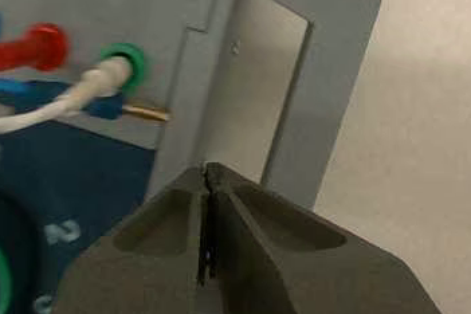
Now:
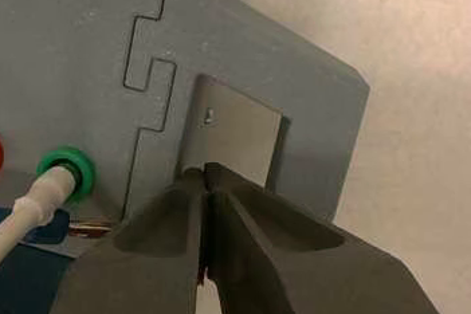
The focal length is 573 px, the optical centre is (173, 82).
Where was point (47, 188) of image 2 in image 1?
[110, 68]
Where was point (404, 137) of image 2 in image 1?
[408, 77]
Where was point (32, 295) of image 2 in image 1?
[84, 174]
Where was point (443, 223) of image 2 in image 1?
[439, 157]
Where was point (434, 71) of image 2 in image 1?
[438, 19]
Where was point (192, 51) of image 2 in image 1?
out of view
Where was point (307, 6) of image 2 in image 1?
out of view
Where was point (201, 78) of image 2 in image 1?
out of view
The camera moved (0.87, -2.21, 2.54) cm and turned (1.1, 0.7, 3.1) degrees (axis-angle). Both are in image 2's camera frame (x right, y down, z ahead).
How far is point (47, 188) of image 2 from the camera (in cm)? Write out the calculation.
Same point in image 1: (110, 68)
Lens distortion: small
With the camera's turn undone = (110, 68) rotated by (-1.1, -0.7, -3.1) degrees = (103, 83)
Disparity in y = 83 - 188 = -105 px
Pixels from centre = 83 - 82 = 1 px
Depth = (focal length * move down - pixels from centre * move ahead) / disparity = (573 * (-2.21) - 1 * 2.54) / (-105) = (-1266.33 - 2.54) / (-105) = -1268.87 / (-105) = 12.1 cm
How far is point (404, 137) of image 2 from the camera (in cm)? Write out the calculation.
Same point in image 1: (408, 77)
Lens distortion: small
With the camera's turn undone = (408, 77) rotated by (-1.1, -0.7, -3.1) degrees = (400, 76)
Disparity in y = 76 - 137 = -61 px
Pixels from centre = 76 - 82 = -6 px
Depth = (focal length * move down - pixels from centre * move ahead) / disparity = (573 * (-2.21) - (-6) * 2.54) / (-61) = (-1266.33 - (-15.24)) / (-61) = -1251.09 / (-61) = 20.5 cm
